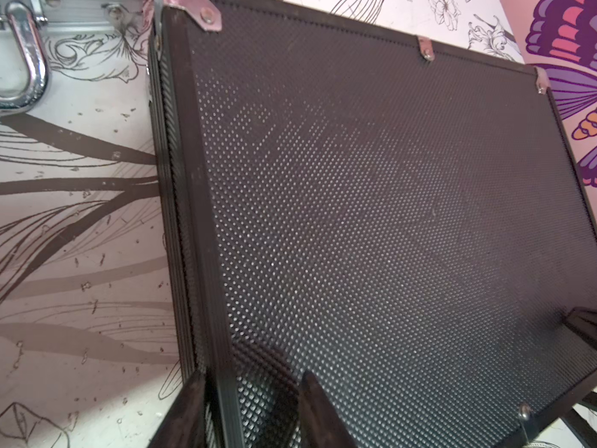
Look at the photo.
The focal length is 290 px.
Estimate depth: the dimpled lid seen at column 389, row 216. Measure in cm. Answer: 14.0 cm from the camera.
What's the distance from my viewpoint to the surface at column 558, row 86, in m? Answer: 0.432 m, roughly.
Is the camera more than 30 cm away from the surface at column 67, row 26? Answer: no
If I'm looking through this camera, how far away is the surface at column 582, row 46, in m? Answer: Roughly 0.412 m from the viewpoint.
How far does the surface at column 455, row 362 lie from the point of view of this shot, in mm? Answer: 142 mm, roughly.
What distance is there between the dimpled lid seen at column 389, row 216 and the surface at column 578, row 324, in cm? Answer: Straight line: 14.1 cm.
